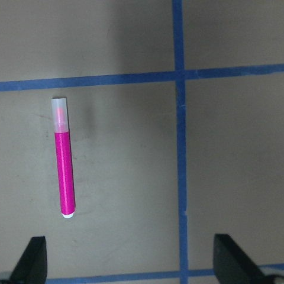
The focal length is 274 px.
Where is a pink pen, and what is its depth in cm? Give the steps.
Pixel: (64, 158)
Opposite edges: (58, 97), (68, 218)
Size in the image = √((68 - 58)² + (218 - 97)²) = 121 px
True size ≈ 13.7 cm
Distance from the camera = focal length · true size / size in the image = 274 · 13.7 / 121 = 31.0 cm
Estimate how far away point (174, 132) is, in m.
0.301
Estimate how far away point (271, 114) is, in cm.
29.8
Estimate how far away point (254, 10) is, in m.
0.275
